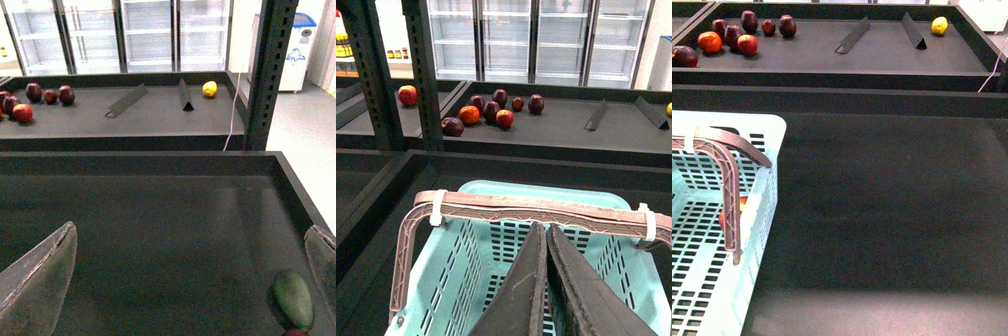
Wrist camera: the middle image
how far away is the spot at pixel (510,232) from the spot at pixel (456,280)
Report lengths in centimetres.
14.6 centimetres.

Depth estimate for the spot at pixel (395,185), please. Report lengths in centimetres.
74.0 centimetres.

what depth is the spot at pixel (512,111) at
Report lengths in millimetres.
1398 millimetres.

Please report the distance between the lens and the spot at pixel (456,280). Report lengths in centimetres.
41.5 centimetres.

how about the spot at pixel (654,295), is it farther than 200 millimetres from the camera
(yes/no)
Yes.

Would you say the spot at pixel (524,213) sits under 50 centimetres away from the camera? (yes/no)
Yes.

